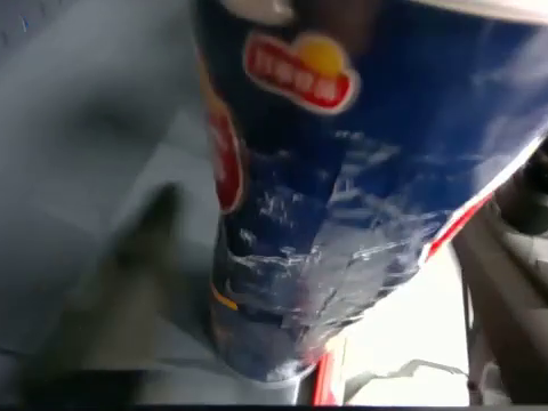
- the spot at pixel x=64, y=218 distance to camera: 23.9 cm.
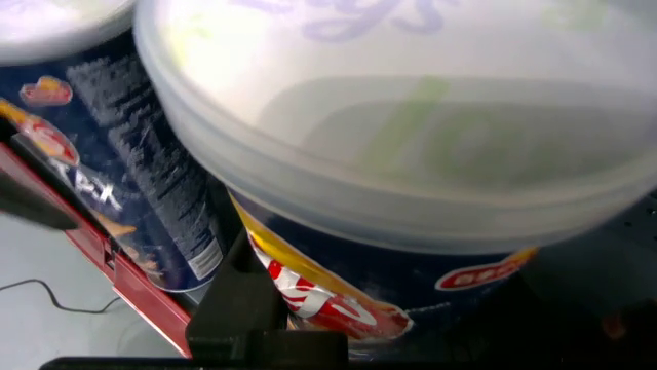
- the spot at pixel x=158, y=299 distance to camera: 25.8 cm.
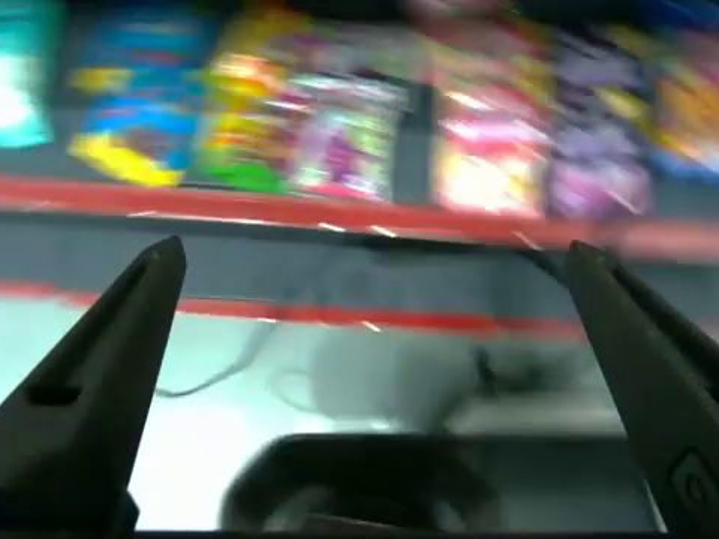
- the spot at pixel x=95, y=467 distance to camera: 8.0 cm.
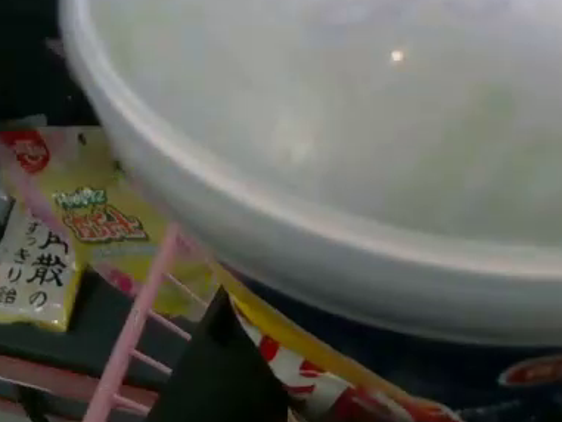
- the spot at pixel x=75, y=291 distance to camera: 52.3 cm.
